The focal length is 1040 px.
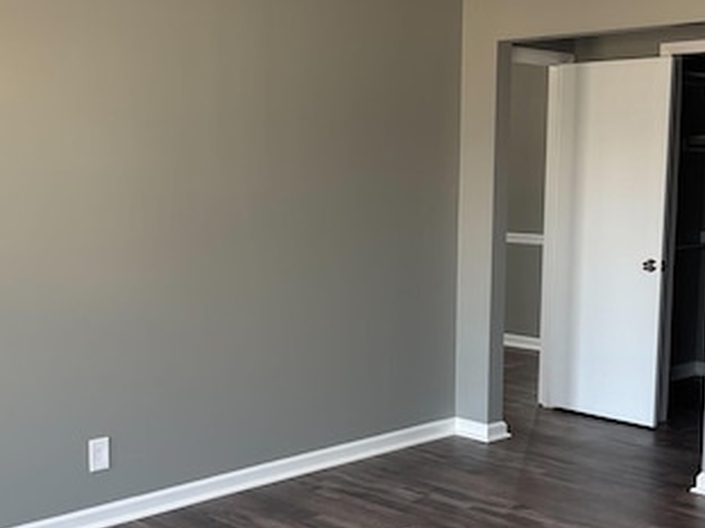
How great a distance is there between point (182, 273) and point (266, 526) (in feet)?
3.50

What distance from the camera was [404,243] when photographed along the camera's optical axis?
5111 millimetres

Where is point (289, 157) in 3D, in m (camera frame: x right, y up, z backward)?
(-0.28, 0.46, -4.57)

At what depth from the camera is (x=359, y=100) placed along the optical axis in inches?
191

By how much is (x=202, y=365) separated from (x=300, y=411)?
60 centimetres

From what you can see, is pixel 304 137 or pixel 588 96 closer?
pixel 304 137

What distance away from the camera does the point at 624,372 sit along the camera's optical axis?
572cm

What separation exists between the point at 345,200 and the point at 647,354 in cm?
196

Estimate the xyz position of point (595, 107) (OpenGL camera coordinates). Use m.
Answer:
(1.33, 0.85, -5.75)

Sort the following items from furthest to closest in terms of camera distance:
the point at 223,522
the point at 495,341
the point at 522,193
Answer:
the point at 522,193 → the point at 495,341 → the point at 223,522

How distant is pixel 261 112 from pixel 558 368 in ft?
8.42

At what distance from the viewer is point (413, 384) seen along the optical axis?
206 inches

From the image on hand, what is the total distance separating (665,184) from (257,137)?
2.30 meters

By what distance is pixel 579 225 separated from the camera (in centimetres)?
586

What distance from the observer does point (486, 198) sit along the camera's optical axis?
5247 millimetres

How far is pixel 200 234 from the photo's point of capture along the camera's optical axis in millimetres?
4272

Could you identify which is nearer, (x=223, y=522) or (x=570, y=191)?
(x=223, y=522)

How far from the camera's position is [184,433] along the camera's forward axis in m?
4.28

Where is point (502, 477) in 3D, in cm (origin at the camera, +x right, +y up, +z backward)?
(68, -97, -472)

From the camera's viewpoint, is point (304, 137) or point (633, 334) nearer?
point (304, 137)

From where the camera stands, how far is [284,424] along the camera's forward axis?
465cm

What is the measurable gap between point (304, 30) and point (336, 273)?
109 centimetres

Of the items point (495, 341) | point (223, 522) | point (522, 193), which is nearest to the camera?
point (223, 522)
